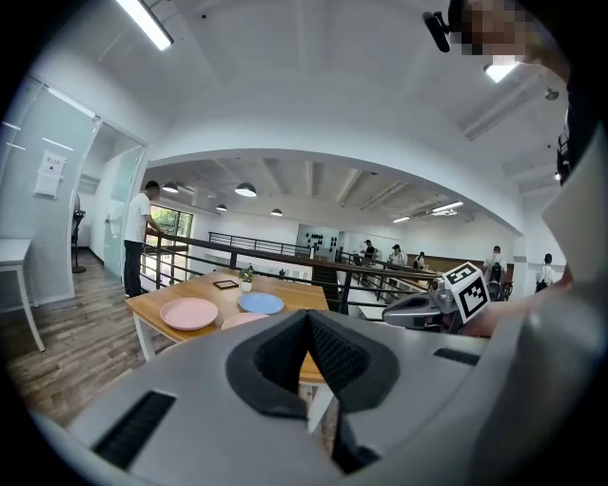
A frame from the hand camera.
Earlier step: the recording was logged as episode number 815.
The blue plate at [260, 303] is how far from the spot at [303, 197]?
approximately 6.27 metres
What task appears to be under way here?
Someone seems to be using handheld grippers to handle or arrange the plates on the table.
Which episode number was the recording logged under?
It was logged as episode number 815.
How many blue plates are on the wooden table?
There is one blue plate on the table.
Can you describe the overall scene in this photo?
A wide fisheye view shows a wooden table with pastel plates and a small potted plant, set beside a dark railing on an upper level. A gripper fills the foreground, and another handheld device with a black-and-white marker is visible on the right. Several people are in the background under a white ceiling with hanging lamps.
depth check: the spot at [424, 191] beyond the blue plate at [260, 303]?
yes
